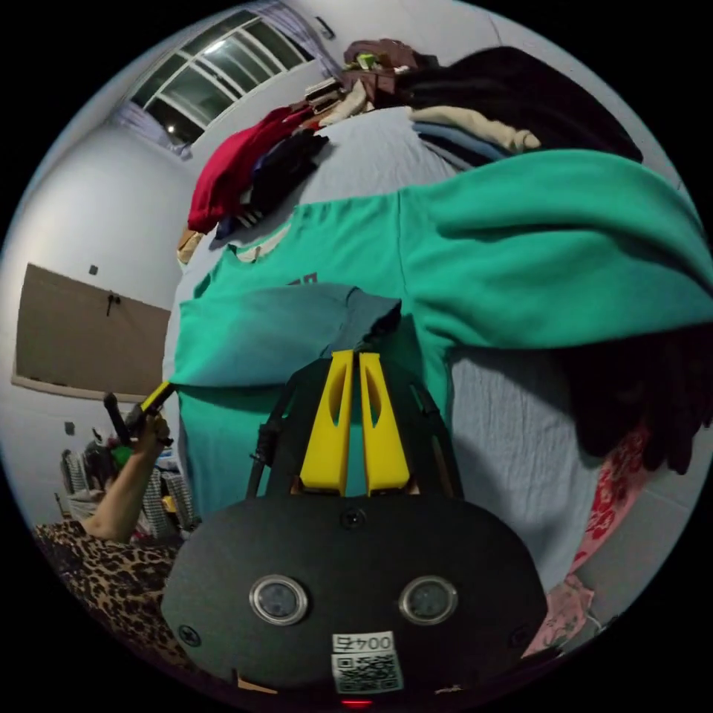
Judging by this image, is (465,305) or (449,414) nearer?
(465,305)

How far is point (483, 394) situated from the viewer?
19.8cm

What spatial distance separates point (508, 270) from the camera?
0.423 ft

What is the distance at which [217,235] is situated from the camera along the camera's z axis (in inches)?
18.16

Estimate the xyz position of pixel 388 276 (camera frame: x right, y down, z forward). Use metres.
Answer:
(0.038, -0.105, 0.243)

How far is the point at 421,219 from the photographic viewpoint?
0.224m

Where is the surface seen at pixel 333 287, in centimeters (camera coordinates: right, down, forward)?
(-3.1, -9.8, 26.2)

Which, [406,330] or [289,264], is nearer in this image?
[406,330]

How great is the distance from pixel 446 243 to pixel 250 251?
39.3 centimetres

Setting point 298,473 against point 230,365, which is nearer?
point 298,473

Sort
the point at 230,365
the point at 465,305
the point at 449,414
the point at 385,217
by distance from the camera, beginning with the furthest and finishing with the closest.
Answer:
the point at 230,365 → the point at 385,217 → the point at 449,414 → the point at 465,305

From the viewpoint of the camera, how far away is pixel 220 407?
34.2 cm

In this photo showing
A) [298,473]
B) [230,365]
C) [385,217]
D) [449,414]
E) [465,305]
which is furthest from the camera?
[230,365]

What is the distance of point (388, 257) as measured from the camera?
0.812 ft

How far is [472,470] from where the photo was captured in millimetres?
188

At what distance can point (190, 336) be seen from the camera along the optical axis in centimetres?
40.9

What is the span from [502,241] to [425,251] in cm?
9.3

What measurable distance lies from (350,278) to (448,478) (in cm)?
26.2

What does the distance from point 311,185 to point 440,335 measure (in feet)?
1.446

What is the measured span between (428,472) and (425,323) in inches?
6.84

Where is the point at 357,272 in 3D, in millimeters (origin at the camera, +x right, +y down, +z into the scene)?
(1, -120, 268)

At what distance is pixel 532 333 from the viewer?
0.407 ft

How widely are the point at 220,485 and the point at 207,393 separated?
0.634ft
